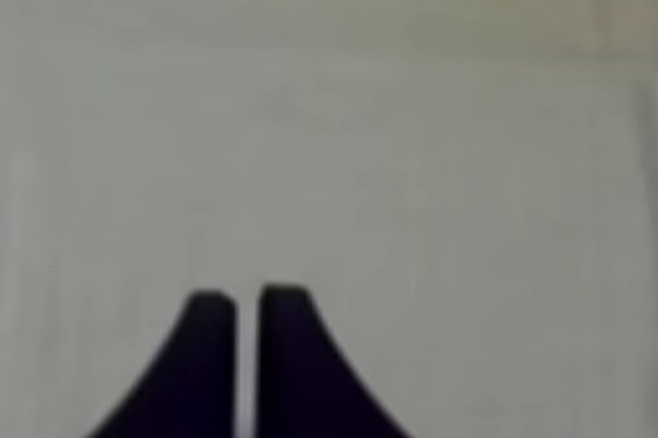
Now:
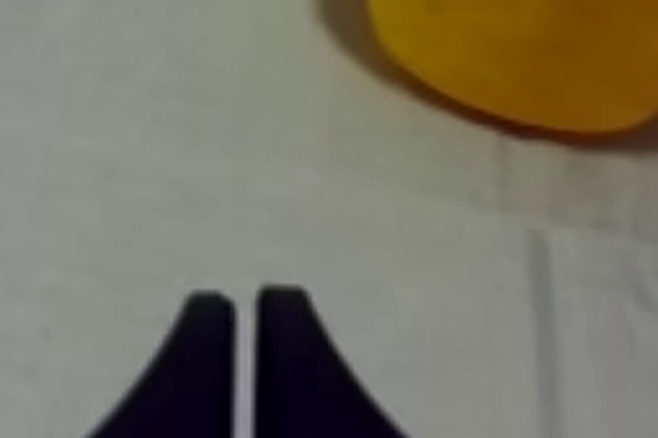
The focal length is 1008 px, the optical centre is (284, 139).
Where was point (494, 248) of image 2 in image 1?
[595, 107]
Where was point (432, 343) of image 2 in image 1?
[536, 228]
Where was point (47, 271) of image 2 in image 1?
[129, 207]
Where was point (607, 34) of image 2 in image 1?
out of view
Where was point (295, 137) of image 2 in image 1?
[372, 8]
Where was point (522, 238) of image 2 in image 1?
[624, 91]
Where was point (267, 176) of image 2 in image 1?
[346, 59]
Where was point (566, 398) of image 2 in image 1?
out of view
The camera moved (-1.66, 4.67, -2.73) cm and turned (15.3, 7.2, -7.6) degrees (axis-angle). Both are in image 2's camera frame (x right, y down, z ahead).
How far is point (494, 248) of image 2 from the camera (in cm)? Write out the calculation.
In image 1: (595, 107)
Lens distortion: too large to triangulate
Depth ≈ 34.0 cm
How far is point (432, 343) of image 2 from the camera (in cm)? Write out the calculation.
In image 1: (536, 228)
Lens distortion: too large to triangulate
Depth ≈ 31.0 cm
